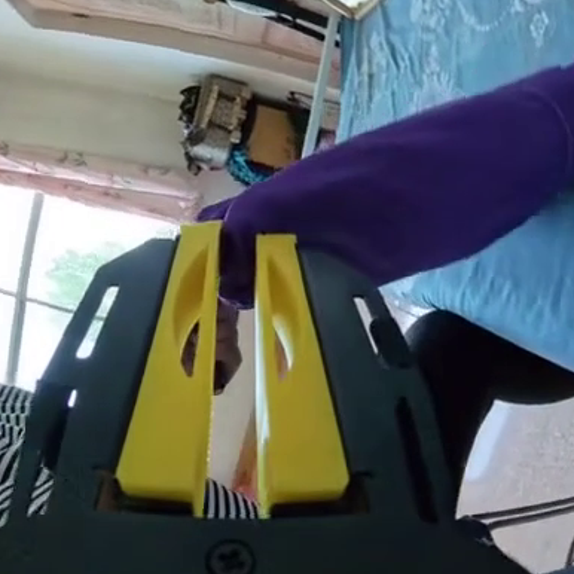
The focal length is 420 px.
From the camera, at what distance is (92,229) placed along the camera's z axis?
4224 mm

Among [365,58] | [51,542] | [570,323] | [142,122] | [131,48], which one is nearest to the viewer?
[51,542]

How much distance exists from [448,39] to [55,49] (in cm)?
347.9

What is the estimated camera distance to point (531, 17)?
0.579 m

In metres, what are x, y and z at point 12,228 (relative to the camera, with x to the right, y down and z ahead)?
(-3.138, -0.624, 4.096)

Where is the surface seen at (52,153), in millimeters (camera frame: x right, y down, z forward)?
(-2438, -1365, 3765)

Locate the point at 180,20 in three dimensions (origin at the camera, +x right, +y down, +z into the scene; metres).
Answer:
(-0.684, -1.787, 2.379)

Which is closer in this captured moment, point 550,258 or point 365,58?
point 550,258

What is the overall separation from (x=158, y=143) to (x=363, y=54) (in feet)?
9.895

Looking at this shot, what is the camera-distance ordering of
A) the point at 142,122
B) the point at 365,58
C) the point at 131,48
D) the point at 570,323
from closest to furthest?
the point at 570,323, the point at 365,58, the point at 131,48, the point at 142,122

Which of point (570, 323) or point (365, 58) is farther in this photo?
point (365, 58)

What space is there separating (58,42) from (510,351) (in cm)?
375.2

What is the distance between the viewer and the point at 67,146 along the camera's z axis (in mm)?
3810

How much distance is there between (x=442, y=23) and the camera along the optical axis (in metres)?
0.913

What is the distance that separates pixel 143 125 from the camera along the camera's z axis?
12.800 ft

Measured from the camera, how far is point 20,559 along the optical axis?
4.3cm

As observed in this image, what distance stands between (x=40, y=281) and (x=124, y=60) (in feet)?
8.831

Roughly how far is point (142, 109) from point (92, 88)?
59.9 centimetres

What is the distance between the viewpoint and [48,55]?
3.034 metres

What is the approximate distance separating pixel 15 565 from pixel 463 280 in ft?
2.526

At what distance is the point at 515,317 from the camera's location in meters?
0.582

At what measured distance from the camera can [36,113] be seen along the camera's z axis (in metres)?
3.668

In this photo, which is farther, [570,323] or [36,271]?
[36,271]
